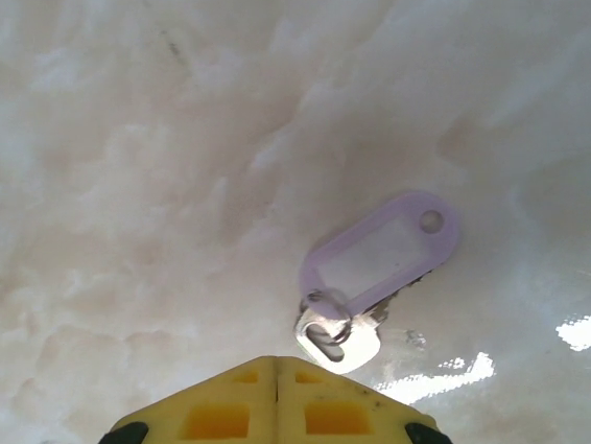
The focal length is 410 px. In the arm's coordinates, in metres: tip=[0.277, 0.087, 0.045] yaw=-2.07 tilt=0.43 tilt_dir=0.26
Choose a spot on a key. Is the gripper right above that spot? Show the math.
Key: at (344, 346)
Going straight down, the gripper lands at: (313, 318)
Offset right in the picture: about 0.010 m
Offset up in the picture: about -0.008 m
Picture right, in the arm's axes = (cos(yaw), sin(yaw)) = (cos(-2.07), sin(-2.07)) = (-0.479, -0.878)
Picture up, in the arm's axes = (-sin(yaw), cos(yaw)) = (0.878, -0.479)
Move = offset right * picture right + offset up * picture up = 0.010 * (-0.479, -0.878) + (-0.008) * (0.878, -0.479) = (-0.012, -0.005) m
Target = tip + move = (0.277, 0.087) + (-0.012, -0.005) = (0.265, 0.082) m
Distance to move = sqrt((-0.012)^2 + (-0.005)^2) = 0.013 m
Lined up (within 0.02 m)? 0.013 < 0.02, so yes
